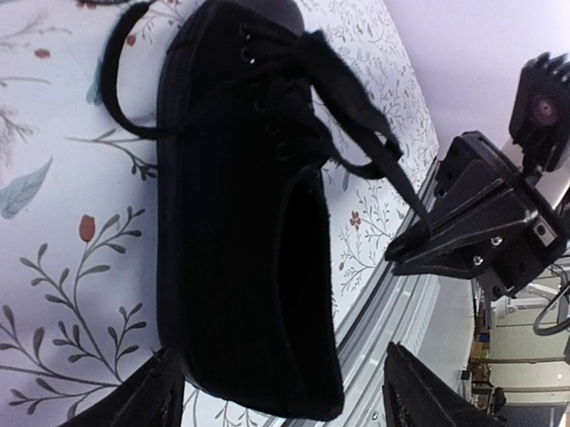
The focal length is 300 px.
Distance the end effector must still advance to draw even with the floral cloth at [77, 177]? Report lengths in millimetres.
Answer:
Something like 41 mm.
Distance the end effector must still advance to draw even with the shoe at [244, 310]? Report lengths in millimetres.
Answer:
Something like 15 mm.
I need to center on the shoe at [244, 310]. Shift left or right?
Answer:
I'd say left.
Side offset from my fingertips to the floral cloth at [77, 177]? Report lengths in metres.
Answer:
Probably 0.087 m to the left.
